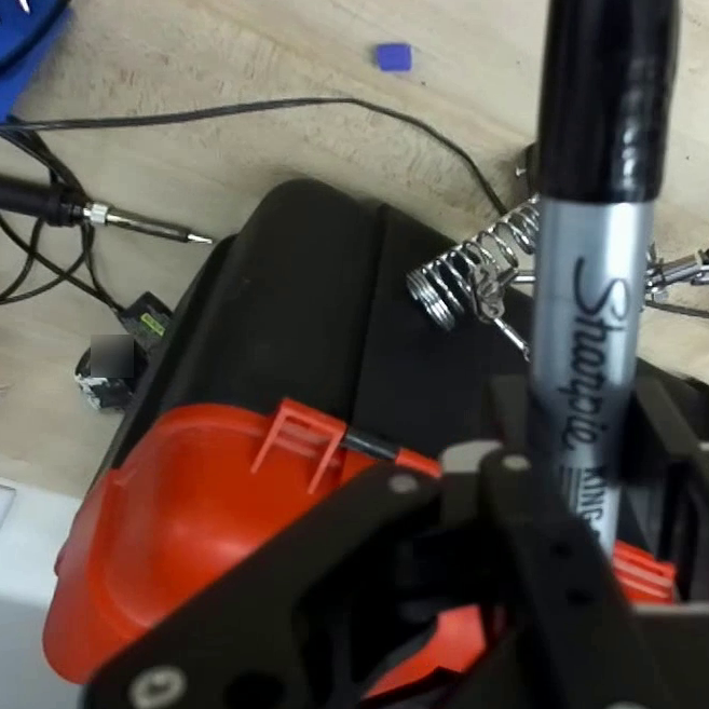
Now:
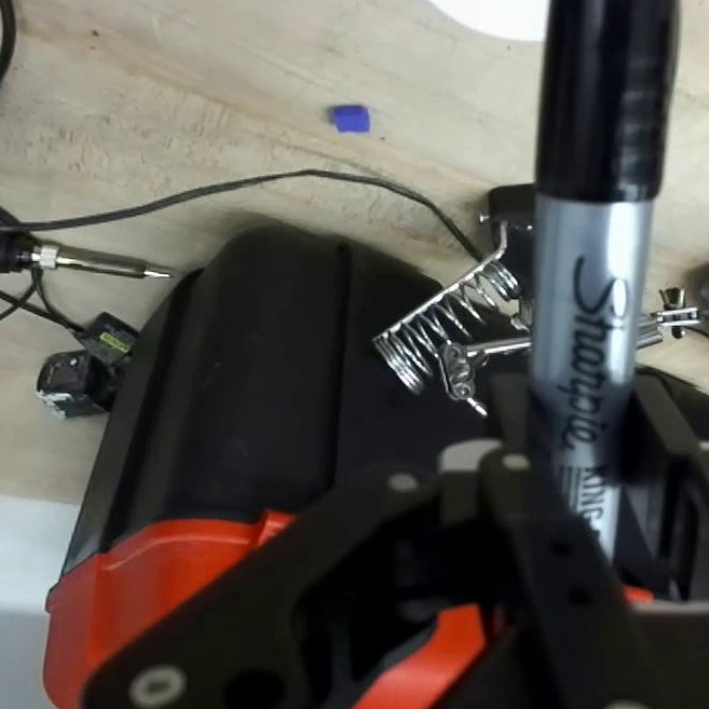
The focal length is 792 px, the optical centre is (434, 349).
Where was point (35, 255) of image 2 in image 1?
[86, 210]
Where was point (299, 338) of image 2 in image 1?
[331, 268]
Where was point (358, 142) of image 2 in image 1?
[400, 88]
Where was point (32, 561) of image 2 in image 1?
[50, 554]
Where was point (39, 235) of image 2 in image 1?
[92, 194]
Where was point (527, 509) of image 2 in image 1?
on the gripper
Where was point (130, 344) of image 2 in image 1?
[167, 325]
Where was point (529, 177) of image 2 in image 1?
hidden
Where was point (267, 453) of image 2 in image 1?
[288, 357]
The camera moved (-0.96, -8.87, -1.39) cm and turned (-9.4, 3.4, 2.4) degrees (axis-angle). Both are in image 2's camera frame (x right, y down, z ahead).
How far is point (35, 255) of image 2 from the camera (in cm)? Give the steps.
In image 1: (86, 210)
Lens distortion: small
Corrected for the turn = (86, 210) rotated by (9.4, -3.4, -2.4) degrees = (3, 82)
Shift in y = 82 − 255 = -173 px
Pixels from centre = 82 − 349 = -267 px
Depth = (focal length × move down − pixels from centre × move ahead) / shift = (792 × (-8.87) − (-267) × (-1.39)) / (-173) = (-7025.04 − 371.13) / (-173) = -7396.17 / (-173) = 42.8 cm
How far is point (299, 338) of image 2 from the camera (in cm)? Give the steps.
In image 1: (331, 268)
Lens distortion: small
Corrected for the turn = (331, 268) rotated by (9.4, -3.4, -2.4) degrees = (272, 137)
Shift in y = 137 − 338 = -201 px
Pixels from centre = 137 − 349 = -212 px
Depth = (focal length × move down − pixels from centre × move ahead) / shift = (792 × (-8.87) − (-212) × (-1.39)) / (-201) = (-7025.04 − 294.68) / (-201) = -7319.72 / (-201) = 36.4 cm
